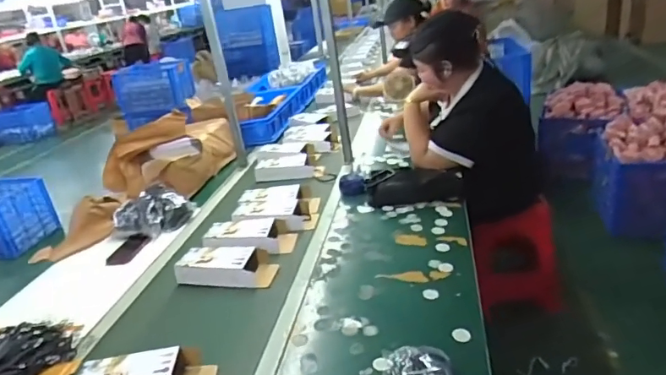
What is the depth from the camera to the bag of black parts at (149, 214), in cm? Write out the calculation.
Edge pixels: (115, 236), (195, 205)
Physical size across the view ~ 28.4 cm
Size in the image = sqrt((195 - 115)**2 + (236 - 205)**2) = 86 px
Focal length ~ 470 px
Distance = focal length * physical size / size in the image = 470 * 28.4 / 86 = 155.2 cm
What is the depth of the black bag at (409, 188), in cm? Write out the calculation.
Edge pixels: (367, 190), (462, 180)
Physical size across the view ~ 30.6 cm
Size in the image = sqrt((462 - 367)**2 + (190 - 180)**2) = 96 px
Distance = focal length * physical size / size in the image = 470 * 30.6 / 96 = 149.8 cm
